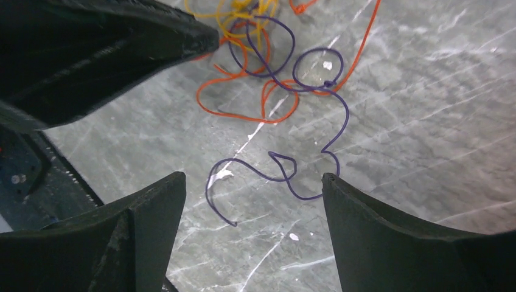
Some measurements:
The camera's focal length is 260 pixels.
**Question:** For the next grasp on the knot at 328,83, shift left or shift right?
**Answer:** right

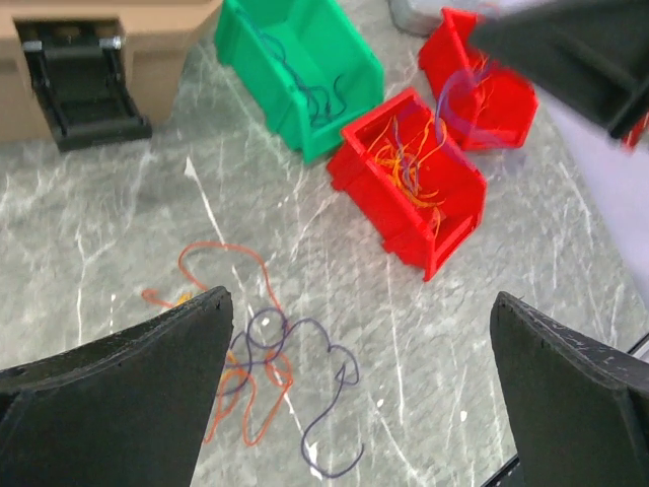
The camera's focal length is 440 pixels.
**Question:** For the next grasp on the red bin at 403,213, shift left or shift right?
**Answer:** right

